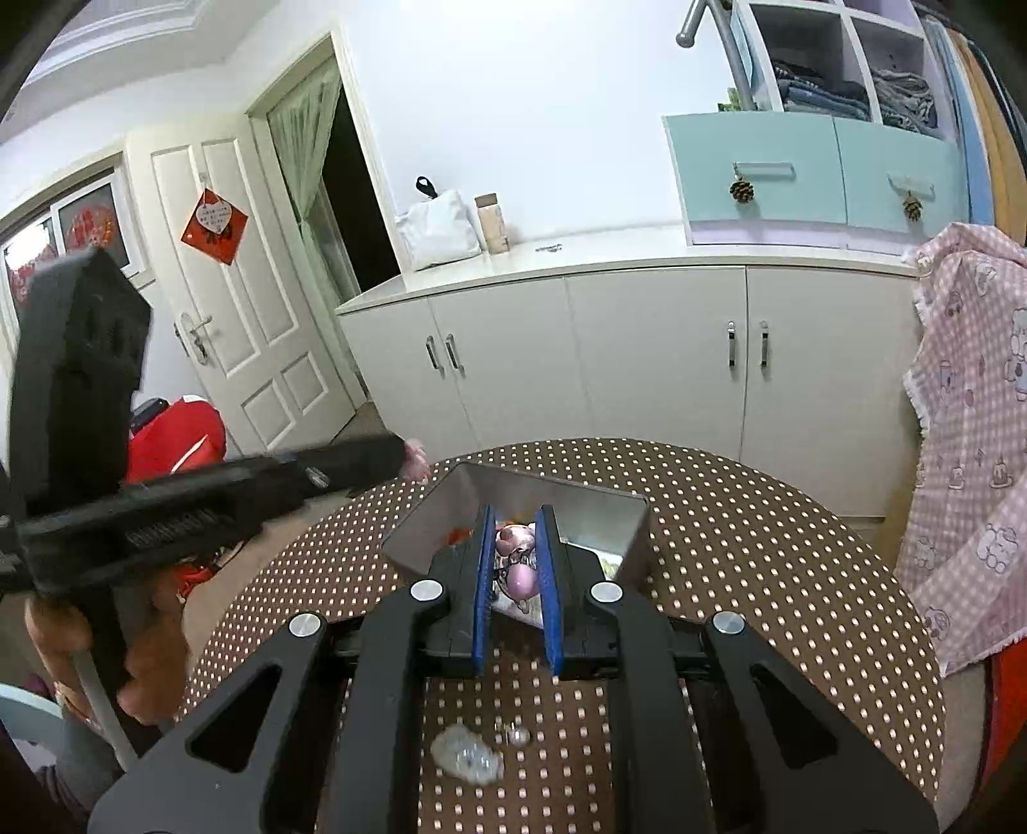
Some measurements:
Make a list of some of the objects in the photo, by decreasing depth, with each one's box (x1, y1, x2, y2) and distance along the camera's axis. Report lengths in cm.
- green curtain: [268, 60, 341, 309]; 139.8 cm
- red door decoration: [182, 189, 248, 265]; 128.8 cm
- white bag: [397, 190, 481, 270]; 119.5 cm
- beige bottle: [475, 193, 510, 254]; 110.6 cm
- white cabinet: [340, 299, 479, 460]; 110.1 cm
- white cabinet: [431, 278, 594, 448]; 93.6 cm
- white cabinet: [567, 266, 747, 459]; 77.2 cm
- gray storage box: [381, 462, 652, 586]; 23.1 cm

